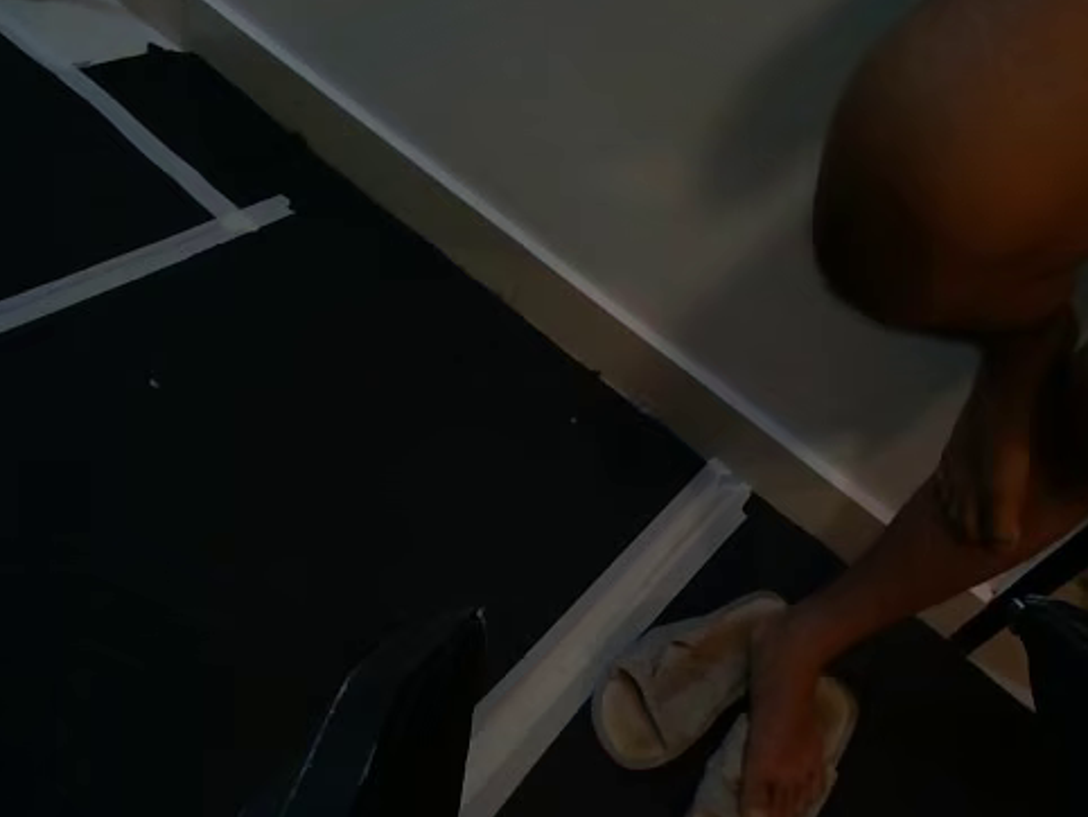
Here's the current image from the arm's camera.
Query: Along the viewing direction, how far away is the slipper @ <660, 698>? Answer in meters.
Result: About 0.921 meters.
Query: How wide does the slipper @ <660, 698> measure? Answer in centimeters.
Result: Around 11.0 centimeters, I'd say.
